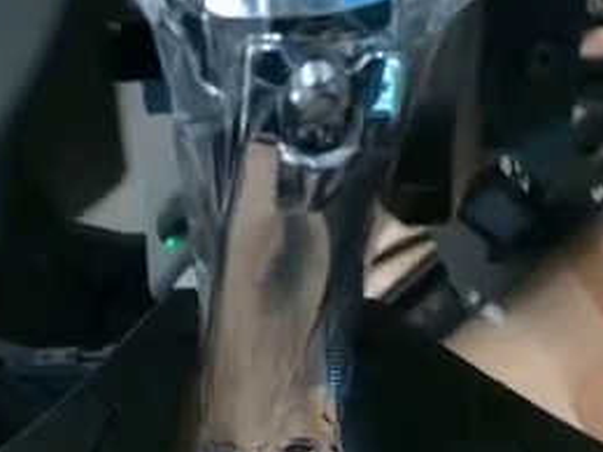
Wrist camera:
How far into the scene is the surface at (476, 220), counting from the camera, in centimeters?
56.1 centimeters
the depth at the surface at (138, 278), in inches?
45.5 inches
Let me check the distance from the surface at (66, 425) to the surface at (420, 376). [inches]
1.4 inches
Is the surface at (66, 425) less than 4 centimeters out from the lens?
No
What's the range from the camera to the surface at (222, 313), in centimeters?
8.9 centimeters
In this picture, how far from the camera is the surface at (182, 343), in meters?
0.085 meters
